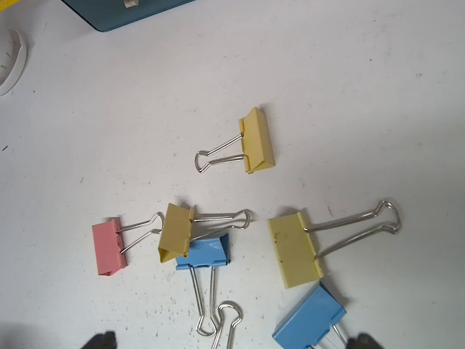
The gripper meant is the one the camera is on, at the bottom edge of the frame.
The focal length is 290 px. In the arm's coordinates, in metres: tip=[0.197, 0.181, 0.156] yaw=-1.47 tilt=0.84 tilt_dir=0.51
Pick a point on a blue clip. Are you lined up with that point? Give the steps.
Blue clip: pixel (300, 331)
Spot straight below the gripper: (303, 310)
Offset right in the image ≈ -0.003 m
Offset up in the image ≈ -0.014 m
Image right, in the arm's axes = (cos(yaw), sin(yaw)) = (cos(-1.47), sin(-1.47)) = (0.101, -0.995)
Image up, in the arm's axes = (-sin(yaw), cos(yaw)) = (0.995, 0.101)
Move = offset right * image right + offset up * image up = -0.003 * (0.101, -0.995) + (-0.014) * (0.995, 0.101) = (-0.014, 0.002) m
New position = tip + move = (0.197, 0.181) + (-0.014, 0.002) = (0.183, 0.183) m
Length of the move = sqrt((-0.014)^2 + 0.002^2) = 0.014 m
Lined up (within 0.02 m)? 0.014 < 0.02, so yes
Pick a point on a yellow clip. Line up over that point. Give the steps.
Yellow clip: pixel (173, 243)
Spot straight below the gripper: (303, 310)
Offset right in the image ≈ -0.104 m
Offset up in the image ≈ 0.047 m
Image right, in the arm's axes = (cos(yaw), sin(yaw)) = (cos(-1.47), sin(-1.47)) = (0.101, -0.995)
Image up, in the arm's axes = (-sin(yaw), cos(yaw)) = (0.995, 0.101)
Move = offset right * image right + offset up * image up = -0.104 * (0.101, -0.995) + 0.047 * (0.995, 0.101) = (0.036, 0.108) m
New position = tip + move = (0.197, 0.181) + (0.036, 0.108) = (0.233, 0.289) m
Length of the move = sqrt(0.036^2 + 0.108^2) = 0.114 m
Lined up before moving (within 0.02 m)? 0.114 >= 0.02, so no
